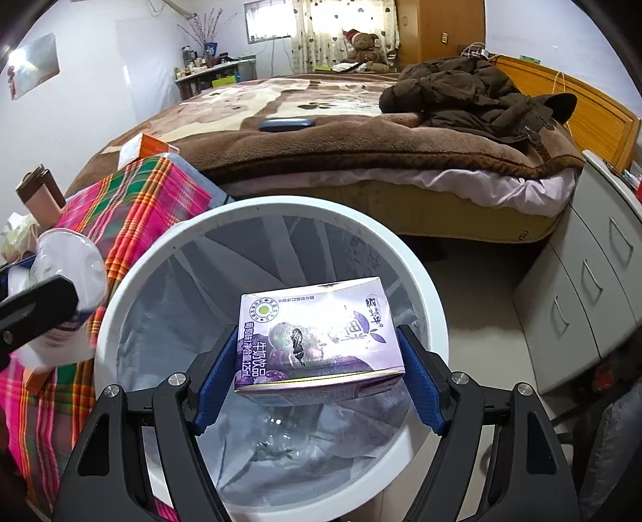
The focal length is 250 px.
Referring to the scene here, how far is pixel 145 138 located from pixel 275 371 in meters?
0.54

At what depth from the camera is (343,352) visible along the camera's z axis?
95mm

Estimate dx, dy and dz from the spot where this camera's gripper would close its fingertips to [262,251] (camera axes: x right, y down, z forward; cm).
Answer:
(-5.3, -5.2, 11.2)

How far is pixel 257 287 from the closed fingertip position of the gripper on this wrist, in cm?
15.0

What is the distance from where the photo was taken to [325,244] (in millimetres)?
220

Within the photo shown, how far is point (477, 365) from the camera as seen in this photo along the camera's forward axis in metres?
0.55

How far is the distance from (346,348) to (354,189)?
0.44 metres

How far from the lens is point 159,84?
142.6 cm

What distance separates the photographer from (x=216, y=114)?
746mm

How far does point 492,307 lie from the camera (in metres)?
0.66

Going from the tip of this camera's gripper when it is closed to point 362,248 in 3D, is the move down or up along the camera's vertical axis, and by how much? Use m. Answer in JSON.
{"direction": "up", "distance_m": 0.051}

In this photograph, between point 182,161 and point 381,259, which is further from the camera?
point 182,161

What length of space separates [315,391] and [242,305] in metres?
0.05

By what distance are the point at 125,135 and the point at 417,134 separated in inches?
43.47

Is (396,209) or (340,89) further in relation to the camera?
(340,89)

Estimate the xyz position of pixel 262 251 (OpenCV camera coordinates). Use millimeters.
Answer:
(-51, -16, 240)

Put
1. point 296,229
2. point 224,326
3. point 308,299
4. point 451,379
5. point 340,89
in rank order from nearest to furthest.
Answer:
point 451,379 < point 308,299 < point 296,229 < point 224,326 < point 340,89

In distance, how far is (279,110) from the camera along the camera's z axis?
0.69 metres

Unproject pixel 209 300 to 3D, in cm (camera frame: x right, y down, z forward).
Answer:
(-10.5, 3.3, 23.1)

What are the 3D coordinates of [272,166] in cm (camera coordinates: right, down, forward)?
(-8.3, -20.0, 46.0)

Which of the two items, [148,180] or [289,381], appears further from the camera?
[148,180]

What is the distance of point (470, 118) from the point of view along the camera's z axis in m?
0.46

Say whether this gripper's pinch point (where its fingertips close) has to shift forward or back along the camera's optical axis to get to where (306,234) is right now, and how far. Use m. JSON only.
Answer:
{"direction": "forward", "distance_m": 0.091}

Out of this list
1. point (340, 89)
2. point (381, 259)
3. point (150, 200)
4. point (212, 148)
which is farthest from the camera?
point (340, 89)

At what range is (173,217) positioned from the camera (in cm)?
31.8

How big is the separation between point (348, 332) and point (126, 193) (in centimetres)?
36.6

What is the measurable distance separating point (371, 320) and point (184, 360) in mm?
185
